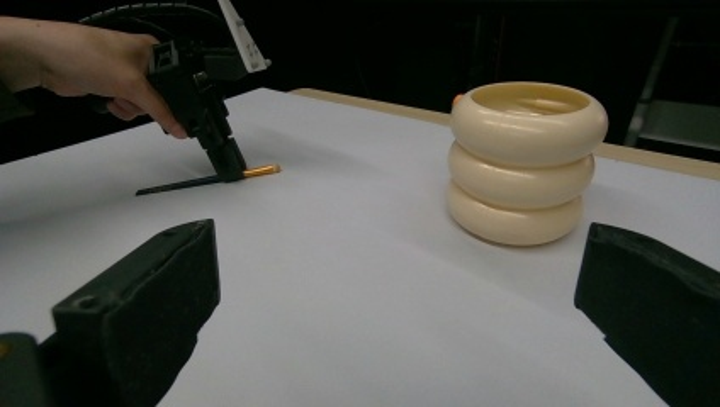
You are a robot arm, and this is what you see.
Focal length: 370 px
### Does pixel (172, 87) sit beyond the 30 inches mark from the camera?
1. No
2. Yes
1

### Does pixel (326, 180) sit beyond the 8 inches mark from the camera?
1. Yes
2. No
1

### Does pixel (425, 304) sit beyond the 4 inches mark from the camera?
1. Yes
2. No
1

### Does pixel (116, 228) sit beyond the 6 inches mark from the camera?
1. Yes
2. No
1

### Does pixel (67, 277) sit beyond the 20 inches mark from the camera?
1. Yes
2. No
2

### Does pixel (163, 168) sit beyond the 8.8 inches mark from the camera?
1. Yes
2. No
1

